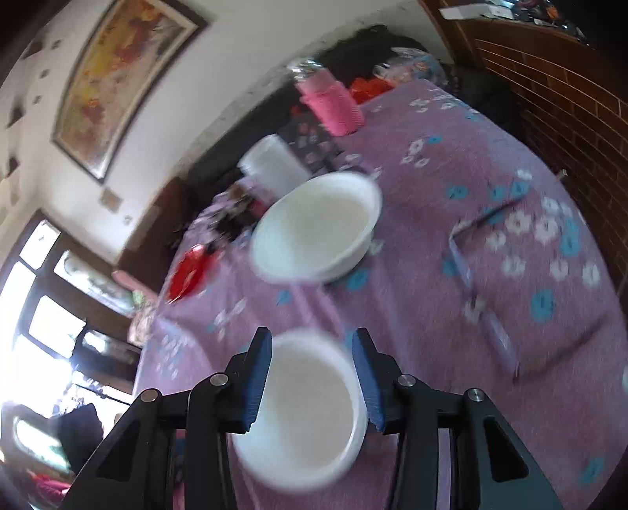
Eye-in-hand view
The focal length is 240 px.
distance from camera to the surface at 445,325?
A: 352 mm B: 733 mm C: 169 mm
C

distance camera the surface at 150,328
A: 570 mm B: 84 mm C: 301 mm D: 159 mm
A

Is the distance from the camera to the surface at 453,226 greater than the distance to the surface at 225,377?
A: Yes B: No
A

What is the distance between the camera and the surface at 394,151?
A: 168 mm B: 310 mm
B

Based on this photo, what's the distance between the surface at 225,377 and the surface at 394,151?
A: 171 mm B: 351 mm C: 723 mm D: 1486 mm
B

